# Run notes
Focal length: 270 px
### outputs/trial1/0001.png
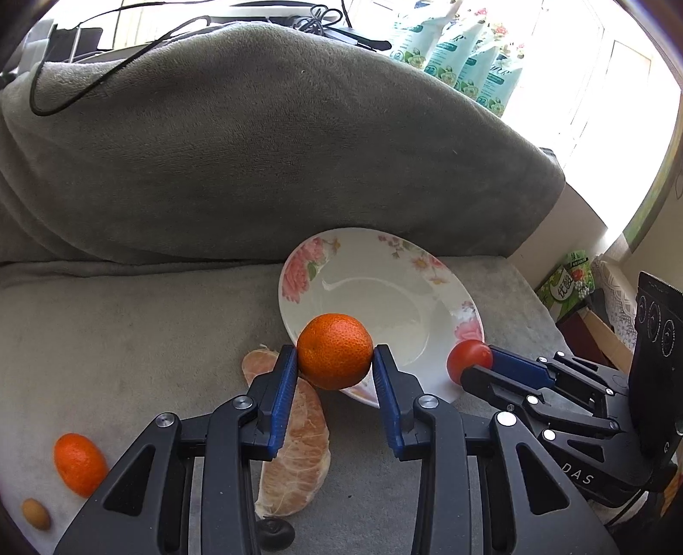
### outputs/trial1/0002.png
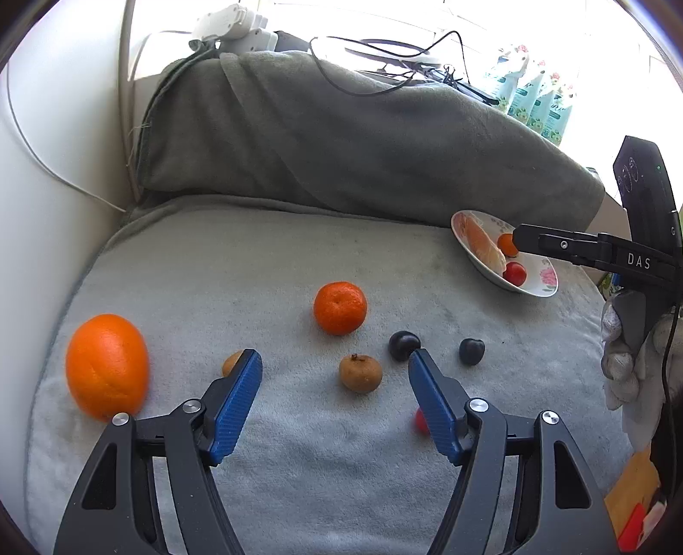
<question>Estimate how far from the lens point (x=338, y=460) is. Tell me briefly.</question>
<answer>In this image, the depth of point (x=338, y=460) is roughly 13.0cm.</answer>
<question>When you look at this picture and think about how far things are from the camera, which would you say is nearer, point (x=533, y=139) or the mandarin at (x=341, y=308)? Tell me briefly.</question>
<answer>Of point (x=533, y=139) and the mandarin at (x=341, y=308), the camera is closer to the mandarin at (x=341, y=308).</answer>
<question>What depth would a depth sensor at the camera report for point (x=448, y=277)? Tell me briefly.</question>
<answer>Looking through the camera, point (x=448, y=277) is about 28.0cm away.</answer>
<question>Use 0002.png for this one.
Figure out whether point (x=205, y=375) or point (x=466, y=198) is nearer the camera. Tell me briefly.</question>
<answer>Depth-wise, of point (x=466, y=198) and point (x=205, y=375), the nearer is point (x=205, y=375).</answer>
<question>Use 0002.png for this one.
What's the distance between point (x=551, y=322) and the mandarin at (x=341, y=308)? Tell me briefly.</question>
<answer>Measured in 3D, the distance from point (x=551, y=322) to the mandarin at (x=341, y=308) is 28.3cm.</answer>
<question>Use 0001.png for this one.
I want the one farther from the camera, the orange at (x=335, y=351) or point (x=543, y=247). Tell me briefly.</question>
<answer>From the camera's viewpoint, the farther of the orange at (x=335, y=351) and point (x=543, y=247) is point (x=543, y=247).</answer>
